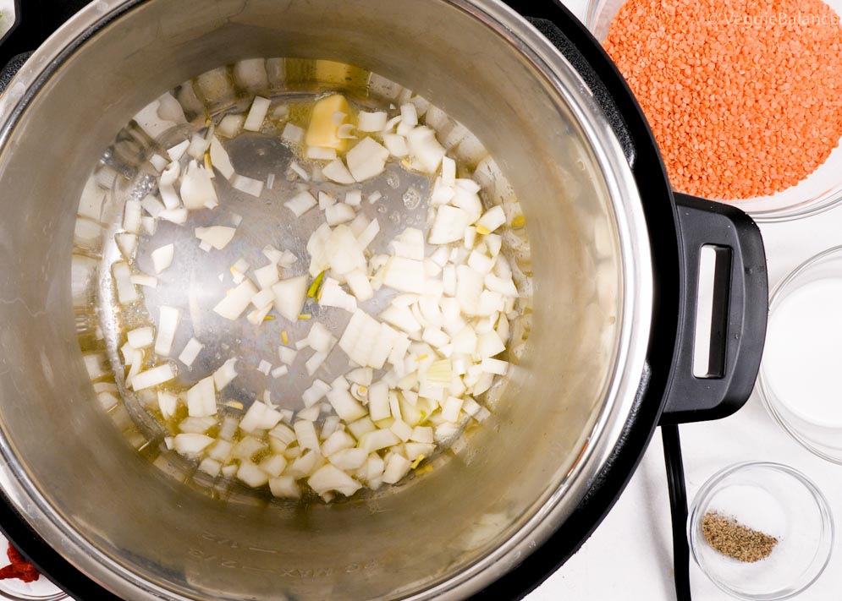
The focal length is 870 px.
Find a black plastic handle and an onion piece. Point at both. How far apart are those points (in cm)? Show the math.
Black plastic handle: pixel (726, 312), depth ≈ 32.9 cm
Onion piece: pixel (332, 481), depth ≈ 39.3 cm
Offset in the image plane ≈ 17.4 cm
Depth offset = 39.3 - 32.9 = 6.4 cm
Straight-line distance = √(offset in the image plane² + depth offset²) = √(17.4² + 6.4²) = 18.5 cm
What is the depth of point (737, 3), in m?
0.410
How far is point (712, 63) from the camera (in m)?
0.401
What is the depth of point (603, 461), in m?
0.312
